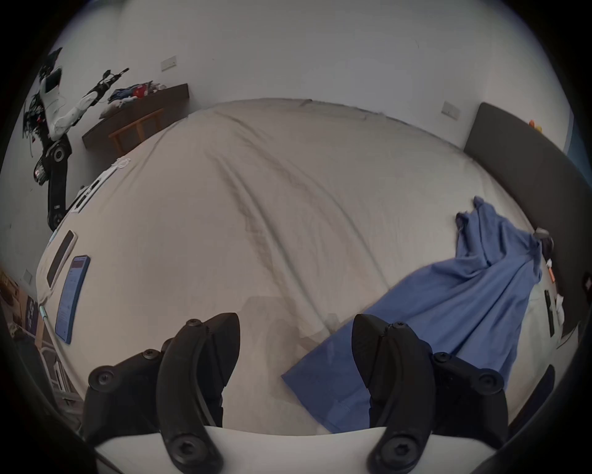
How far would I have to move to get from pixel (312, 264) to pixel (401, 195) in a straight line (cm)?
22.6 centimeters.

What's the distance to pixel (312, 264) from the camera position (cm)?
18.0 centimeters.

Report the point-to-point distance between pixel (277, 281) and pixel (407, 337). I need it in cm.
12.4 centimeters.

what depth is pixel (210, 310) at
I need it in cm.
14.2 centimeters.

